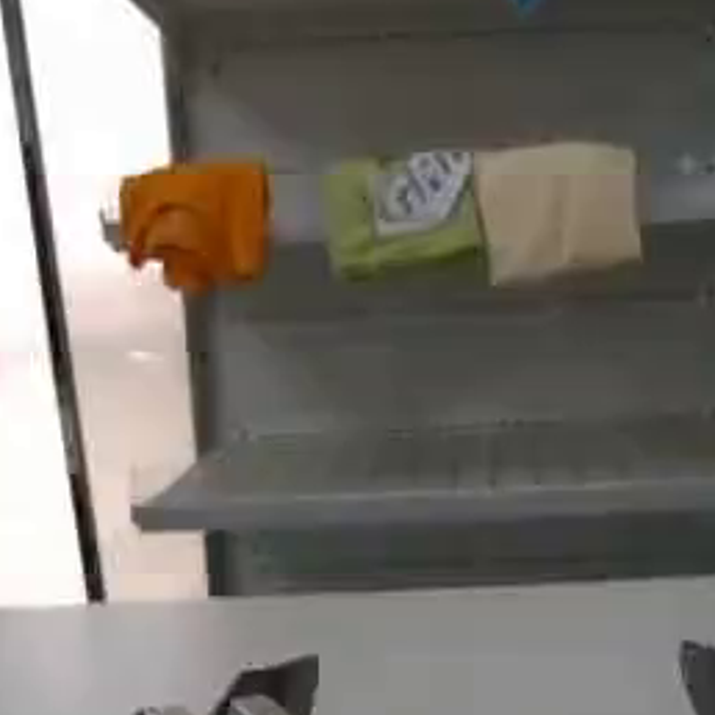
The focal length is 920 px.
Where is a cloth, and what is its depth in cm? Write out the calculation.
Location: (558, 187)
Opposite edges: (483, 221), (634, 202)
Size in pixels = sqrt((634 - 483)^2 + (221 - 202)^2) = 152 px
Actual size ≈ 18.6 cm
Distance from the camera = focal length * actual size / size in pixels = 920 * 18.6 / 152 = 112.6 cm
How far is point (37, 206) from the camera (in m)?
1.047
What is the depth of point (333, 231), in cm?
112.8
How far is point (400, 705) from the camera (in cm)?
49.9
